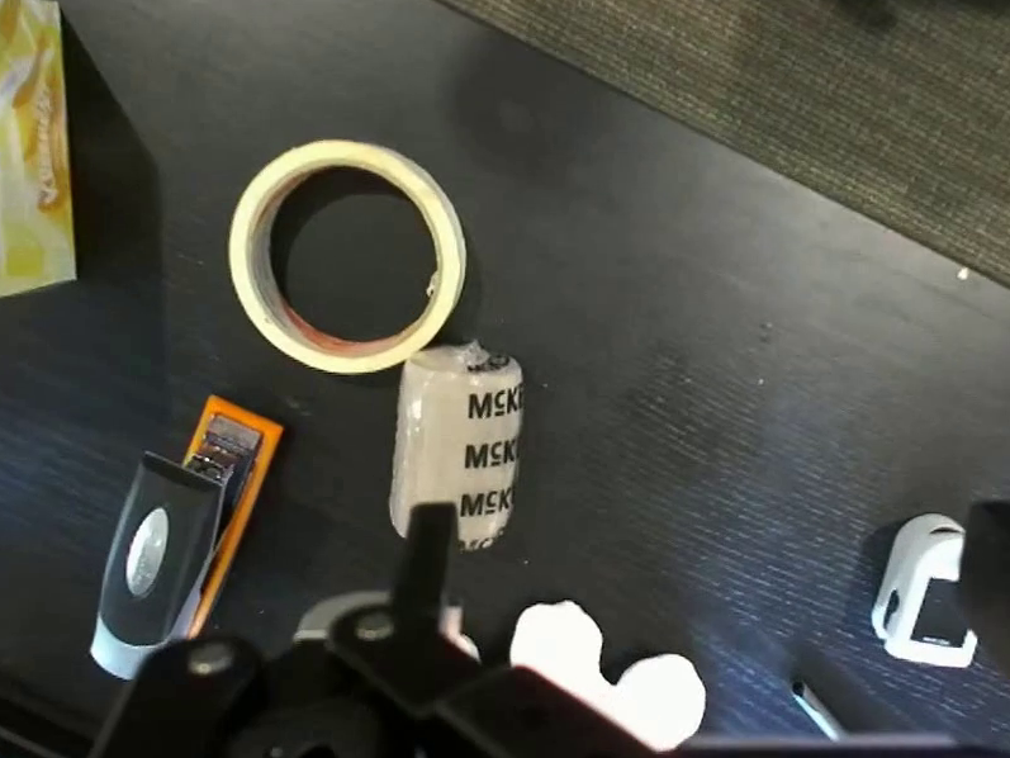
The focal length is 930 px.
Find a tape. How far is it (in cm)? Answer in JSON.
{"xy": [252, 250], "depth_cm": 37.9}
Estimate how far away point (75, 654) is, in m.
0.460
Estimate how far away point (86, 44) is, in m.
0.380
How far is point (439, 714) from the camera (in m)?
0.093
